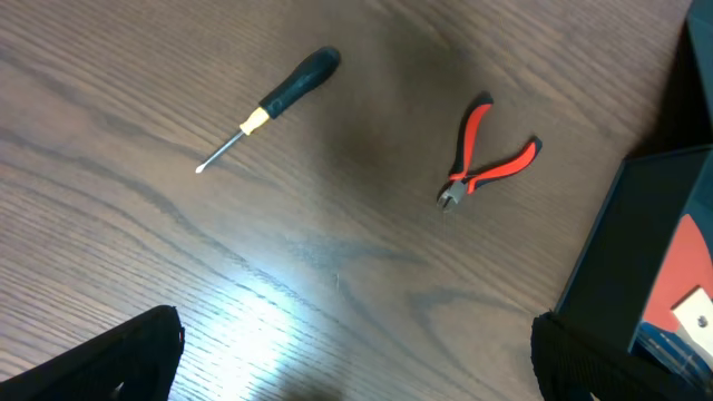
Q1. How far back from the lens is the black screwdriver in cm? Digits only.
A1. 29.4

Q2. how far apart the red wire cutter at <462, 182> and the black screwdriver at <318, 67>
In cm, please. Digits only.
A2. 15.5

